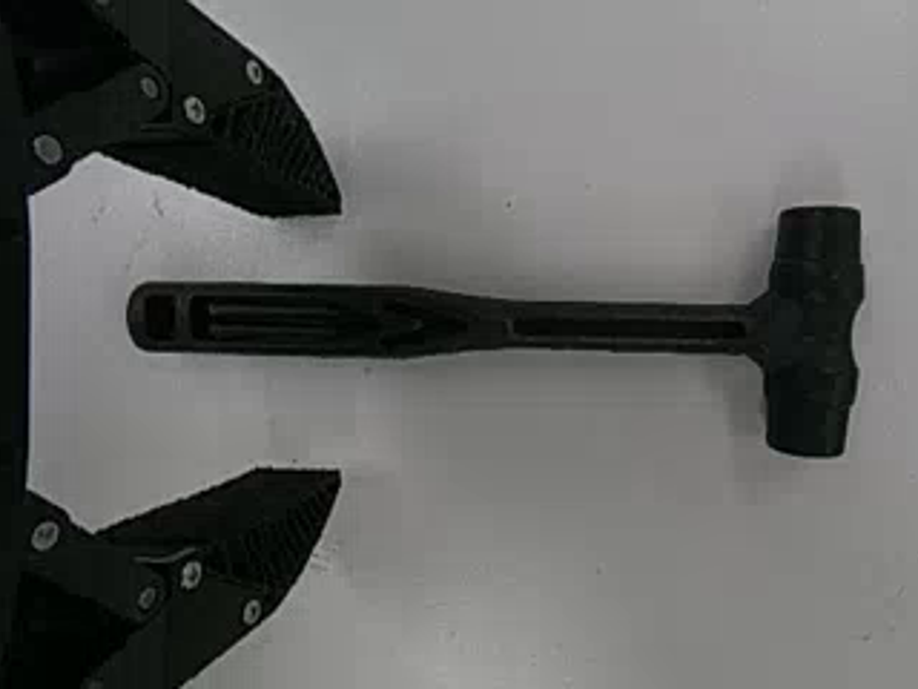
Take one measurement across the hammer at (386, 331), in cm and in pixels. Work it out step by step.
Actual size ≈ 20.0 cm
Edges: (130, 331), (850, 331)
Size in the image = 850 − 130 = 720 px
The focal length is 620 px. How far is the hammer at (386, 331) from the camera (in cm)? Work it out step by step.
Distance = focal length × actual size ÷ size in the image = 620 × 20.0 ÷ 720 = 17.2 cm
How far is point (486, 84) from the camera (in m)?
0.185
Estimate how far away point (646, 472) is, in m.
0.196
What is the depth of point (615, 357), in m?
0.192
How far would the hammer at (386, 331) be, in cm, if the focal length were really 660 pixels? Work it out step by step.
Distance = focal length × actual size ÷ size in the image = 660 × 20.0 ÷ 720 = 18.3 cm
